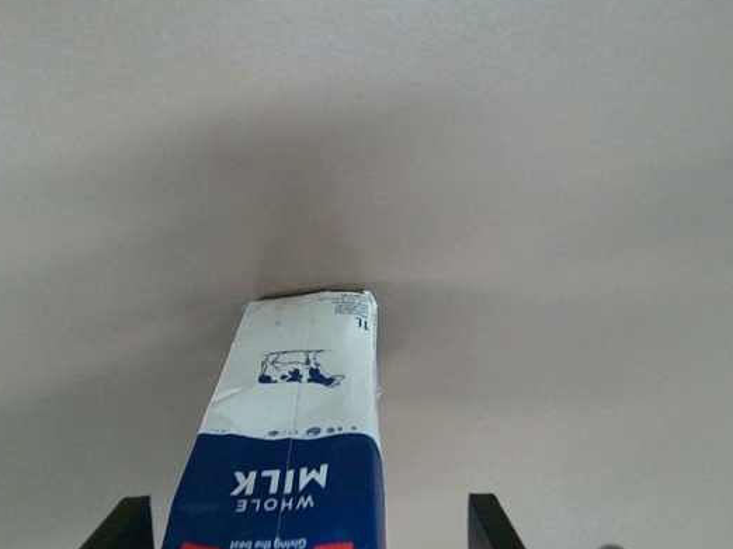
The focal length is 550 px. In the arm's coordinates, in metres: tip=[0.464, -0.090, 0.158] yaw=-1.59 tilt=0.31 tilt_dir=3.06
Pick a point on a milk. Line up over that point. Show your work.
Milk: pixel (294, 458)
Spot straight below the gripper: (327, 315)
Error right in the image: about -0.006 m
Error up in the image: about 0.006 m, ignoring height (the point only appears below the landing spot because of the viewpoint)
Image right, in the arm's axes = (cos(yaw), sin(yaw)) = (cos(-1.59), sin(-1.59)) = (-0.019, -1.000)
Image up, in the arm's axes = (-sin(yaw), cos(yaw)) = (1.000, -0.019)
Move = error right * image right + error up * image up = -0.006 * (-0.019, -1.000) + 0.006 * (1.000, -0.019) = (0.006, 0.006) m
Target = tip + move = (0.464, -0.090) + (0.006, 0.006) = (0.470, -0.084) m
Length of the move = sqrt(0.006^2 + 0.006^2) = 0.008 m
Lined up to begin with (within 0.02 m)? 0.008 < 0.02, so yes
